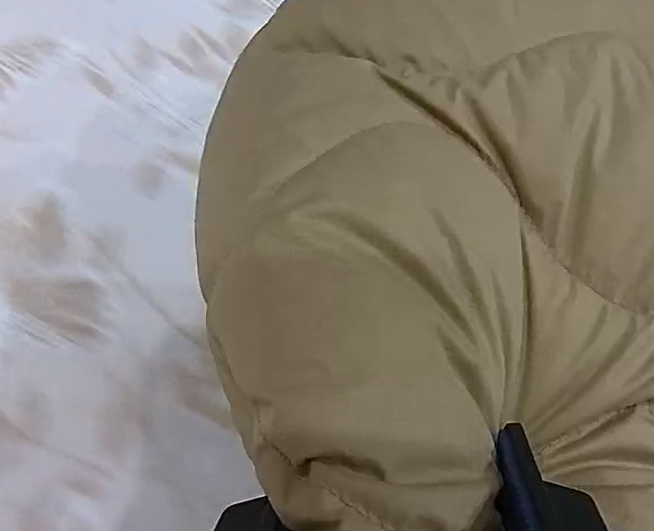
Q: What's the distance from my viewpoint to the point at <118, 60>?
A: 36.3 centimeters
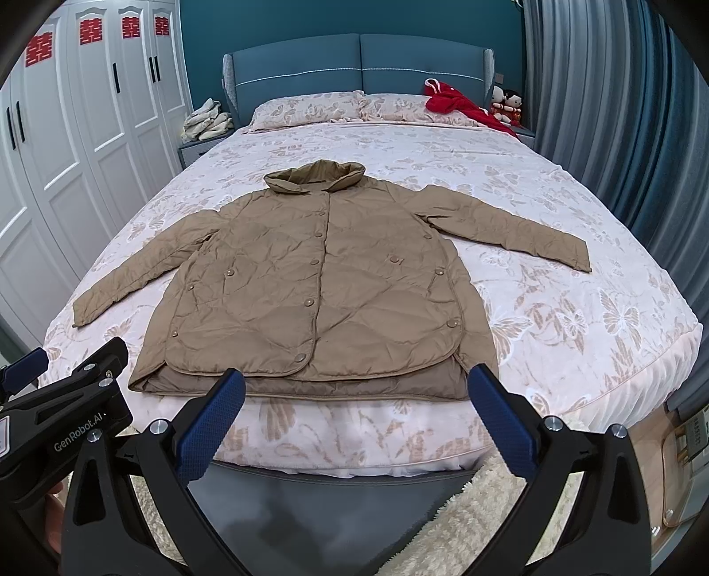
Q: What's the distance from my viewpoint to the point at <185, 274>?
A: 41.9 centimeters
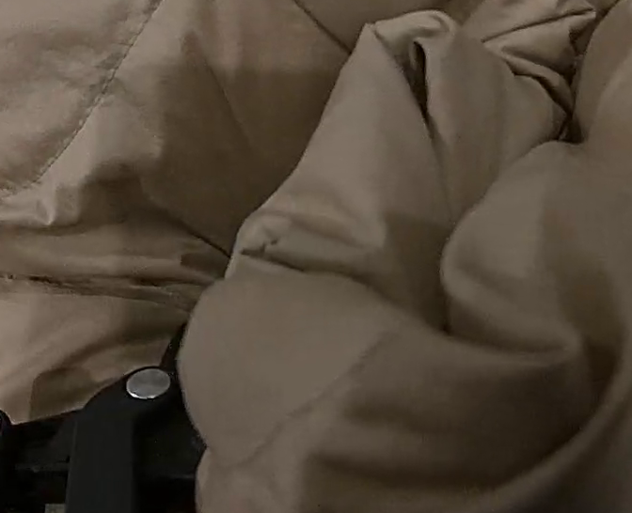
Q: What's the distance from my viewpoint to the point at <124, 391>?
A: 8.1 centimeters
